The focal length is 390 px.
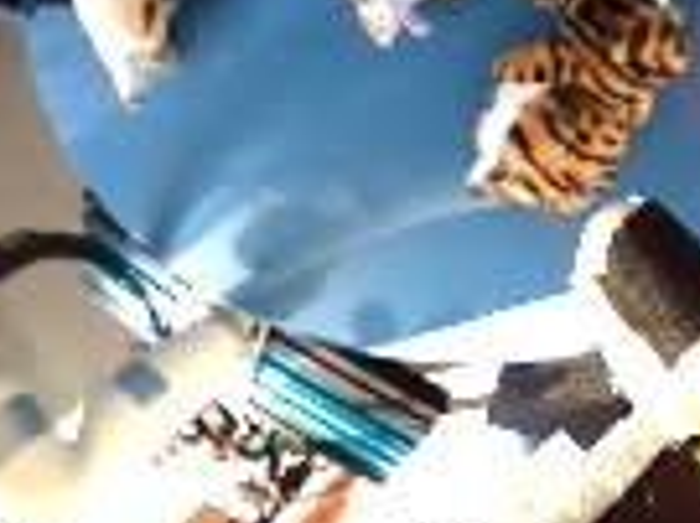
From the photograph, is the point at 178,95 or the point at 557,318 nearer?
the point at 557,318

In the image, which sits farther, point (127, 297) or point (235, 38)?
point (127, 297)

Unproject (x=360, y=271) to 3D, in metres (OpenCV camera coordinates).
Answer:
(0.009, 0.009, 0.349)

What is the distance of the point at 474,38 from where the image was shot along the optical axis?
0.245m

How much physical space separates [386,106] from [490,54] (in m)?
0.085

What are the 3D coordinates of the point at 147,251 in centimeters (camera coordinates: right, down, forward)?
(-28.5, -1.4, 52.1)

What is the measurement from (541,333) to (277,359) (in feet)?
1.049

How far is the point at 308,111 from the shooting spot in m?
0.312

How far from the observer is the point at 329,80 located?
29.6cm

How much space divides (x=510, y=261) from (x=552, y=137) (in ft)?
0.418

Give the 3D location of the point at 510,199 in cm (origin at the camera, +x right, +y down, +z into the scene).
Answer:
(10.4, -4.0, 24.1)

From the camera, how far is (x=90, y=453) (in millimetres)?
307

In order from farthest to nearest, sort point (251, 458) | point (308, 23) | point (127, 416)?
1. point (251, 458)
2. point (127, 416)
3. point (308, 23)

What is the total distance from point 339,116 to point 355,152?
1.25 inches

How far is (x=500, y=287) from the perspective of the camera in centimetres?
30.5

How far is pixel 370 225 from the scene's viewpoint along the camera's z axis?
0.329 meters

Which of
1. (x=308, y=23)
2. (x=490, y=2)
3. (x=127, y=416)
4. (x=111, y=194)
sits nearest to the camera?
(x=490, y=2)

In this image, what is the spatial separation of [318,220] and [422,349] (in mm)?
152

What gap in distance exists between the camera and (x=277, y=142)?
1.093ft

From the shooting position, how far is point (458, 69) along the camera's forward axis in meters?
0.257

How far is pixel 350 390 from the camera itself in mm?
466

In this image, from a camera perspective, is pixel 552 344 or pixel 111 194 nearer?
pixel 552 344

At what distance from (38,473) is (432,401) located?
410 mm
